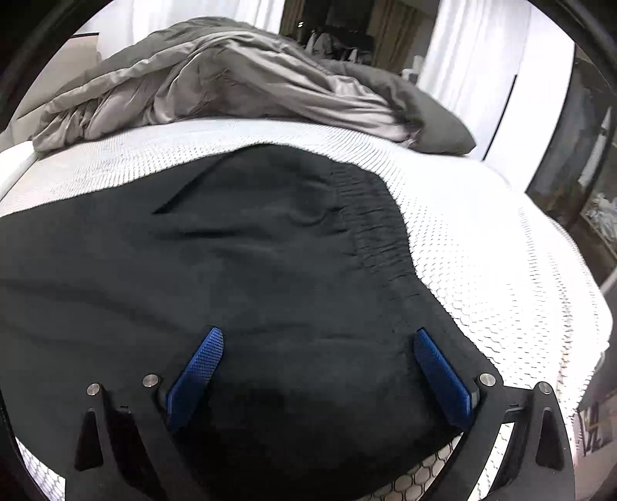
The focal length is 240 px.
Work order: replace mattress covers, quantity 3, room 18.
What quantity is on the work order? 3 mattress covers
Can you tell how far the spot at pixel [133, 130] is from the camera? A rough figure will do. ~17 inches
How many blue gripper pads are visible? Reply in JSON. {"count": 2}
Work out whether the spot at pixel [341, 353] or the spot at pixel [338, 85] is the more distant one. the spot at pixel [338, 85]
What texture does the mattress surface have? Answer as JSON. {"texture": "mesh-like"}
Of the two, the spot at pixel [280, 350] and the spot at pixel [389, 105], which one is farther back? the spot at pixel [389, 105]
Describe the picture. A two-fingered gripper with blue pads is over a dark piece of fabric spread on a white mattress, with crumpled grey bedding behind it.
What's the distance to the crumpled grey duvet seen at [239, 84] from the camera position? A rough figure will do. ~19 inches
